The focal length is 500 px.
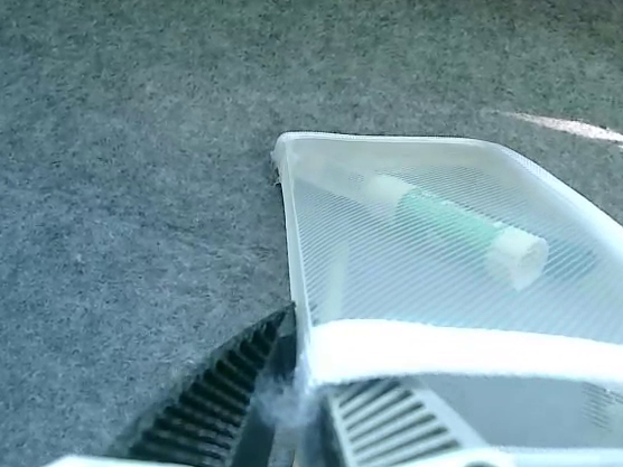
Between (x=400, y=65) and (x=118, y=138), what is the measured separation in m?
0.169

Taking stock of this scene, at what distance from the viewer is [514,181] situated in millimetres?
269

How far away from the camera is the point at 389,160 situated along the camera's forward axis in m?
0.277

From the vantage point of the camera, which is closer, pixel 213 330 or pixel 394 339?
pixel 394 339

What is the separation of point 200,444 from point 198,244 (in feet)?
0.623

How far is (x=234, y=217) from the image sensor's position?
273mm

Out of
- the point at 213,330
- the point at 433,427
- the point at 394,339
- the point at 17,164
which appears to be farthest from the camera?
the point at 17,164

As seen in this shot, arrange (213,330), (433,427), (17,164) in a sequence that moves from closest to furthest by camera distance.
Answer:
(433,427) → (213,330) → (17,164)

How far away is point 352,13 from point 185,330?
0.214 meters

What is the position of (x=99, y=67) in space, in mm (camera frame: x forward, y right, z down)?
(303, -125, -98)

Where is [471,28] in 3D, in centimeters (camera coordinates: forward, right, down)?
(31.3, 9.8, -12.5)

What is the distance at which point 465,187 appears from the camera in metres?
0.263

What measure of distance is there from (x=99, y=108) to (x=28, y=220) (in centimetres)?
7.4

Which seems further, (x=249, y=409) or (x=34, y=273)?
(x=34, y=273)

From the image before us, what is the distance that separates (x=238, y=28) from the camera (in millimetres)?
312

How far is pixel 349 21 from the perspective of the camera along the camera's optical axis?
1.030 feet

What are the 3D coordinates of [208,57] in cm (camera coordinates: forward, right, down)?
(30.5, -6.1, -10.5)

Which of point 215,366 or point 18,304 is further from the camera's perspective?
point 18,304

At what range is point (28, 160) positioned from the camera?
284 mm

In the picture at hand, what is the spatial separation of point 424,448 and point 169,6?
0.312 m

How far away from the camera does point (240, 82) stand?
30.0 centimetres

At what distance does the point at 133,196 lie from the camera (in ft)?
0.909

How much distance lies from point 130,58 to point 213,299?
0.512ft
